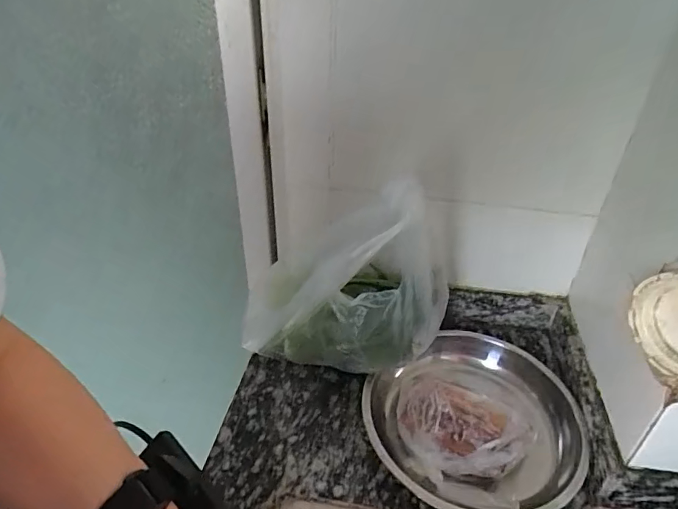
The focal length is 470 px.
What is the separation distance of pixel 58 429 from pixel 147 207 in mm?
530

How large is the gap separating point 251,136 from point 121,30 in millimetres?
213

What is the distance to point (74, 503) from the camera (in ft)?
0.852

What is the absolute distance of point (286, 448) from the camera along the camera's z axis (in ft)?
1.659

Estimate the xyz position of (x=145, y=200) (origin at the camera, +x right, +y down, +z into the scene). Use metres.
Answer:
(-0.307, -0.086, 0.744)

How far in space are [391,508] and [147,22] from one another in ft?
2.068

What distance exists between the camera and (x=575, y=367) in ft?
1.839

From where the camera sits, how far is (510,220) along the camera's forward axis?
2.049ft

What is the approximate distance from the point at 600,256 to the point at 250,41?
497mm

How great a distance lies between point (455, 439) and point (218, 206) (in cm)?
46.5

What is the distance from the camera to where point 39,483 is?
26.0cm

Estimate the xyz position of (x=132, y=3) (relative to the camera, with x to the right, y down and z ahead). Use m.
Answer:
(-0.259, -0.314, 0.587)

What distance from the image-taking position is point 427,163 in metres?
0.682

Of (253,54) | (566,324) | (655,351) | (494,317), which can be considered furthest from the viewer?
(494,317)

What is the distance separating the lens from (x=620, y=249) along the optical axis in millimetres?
561

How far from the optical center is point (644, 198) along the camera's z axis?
0.536m

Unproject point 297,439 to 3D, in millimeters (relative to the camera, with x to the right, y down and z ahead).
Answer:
(-45, 203, 516)

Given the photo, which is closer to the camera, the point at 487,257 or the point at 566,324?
the point at 566,324

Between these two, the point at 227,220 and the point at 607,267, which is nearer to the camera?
the point at 607,267

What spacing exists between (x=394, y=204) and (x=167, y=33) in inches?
15.07

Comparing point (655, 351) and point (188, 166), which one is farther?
point (188, 166)

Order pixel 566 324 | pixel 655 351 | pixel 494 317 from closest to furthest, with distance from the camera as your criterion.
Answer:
pixel 655 351
pixel 566 324
pixel 494 317

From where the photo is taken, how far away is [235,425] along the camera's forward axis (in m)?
0.525
